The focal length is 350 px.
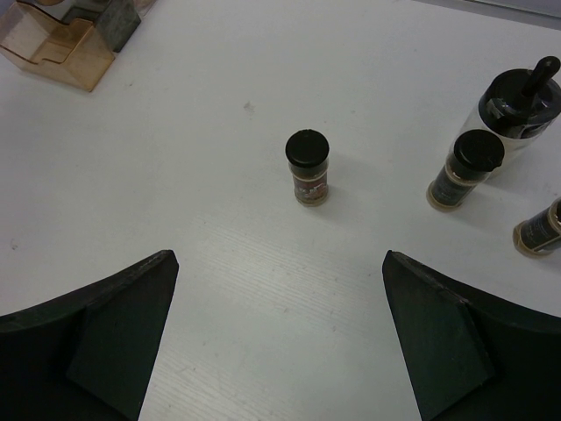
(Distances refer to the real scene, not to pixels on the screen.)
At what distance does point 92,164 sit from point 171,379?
0.985ft

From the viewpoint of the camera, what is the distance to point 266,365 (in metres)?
0.35

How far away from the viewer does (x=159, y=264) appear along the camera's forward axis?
130 mm

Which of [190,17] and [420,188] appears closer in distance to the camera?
[420,188]

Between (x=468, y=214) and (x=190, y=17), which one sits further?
(x=190, y=17)

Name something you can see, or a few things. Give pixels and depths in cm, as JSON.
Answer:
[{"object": "lone small jar", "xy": [308, 167], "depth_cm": 31.7}, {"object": "knob-topped jar", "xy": [519, 101], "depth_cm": 29.8}]

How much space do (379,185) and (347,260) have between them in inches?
3.88

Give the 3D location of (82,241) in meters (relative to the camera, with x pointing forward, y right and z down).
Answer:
(0.430, -0.244, 0.041)

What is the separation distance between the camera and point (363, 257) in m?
0.38

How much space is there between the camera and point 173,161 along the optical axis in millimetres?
455

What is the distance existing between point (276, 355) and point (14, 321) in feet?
1.03

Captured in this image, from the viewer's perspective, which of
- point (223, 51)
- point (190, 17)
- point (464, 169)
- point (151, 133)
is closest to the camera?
point (464, 169)

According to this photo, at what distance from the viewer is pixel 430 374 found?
0.10 metres

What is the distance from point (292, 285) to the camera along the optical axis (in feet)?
1.24

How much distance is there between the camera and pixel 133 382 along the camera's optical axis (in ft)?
0.35

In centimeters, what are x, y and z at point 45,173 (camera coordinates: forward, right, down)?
(47.6, -32.4, -5.0)

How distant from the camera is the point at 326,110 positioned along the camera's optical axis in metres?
0.45

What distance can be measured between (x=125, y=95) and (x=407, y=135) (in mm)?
402
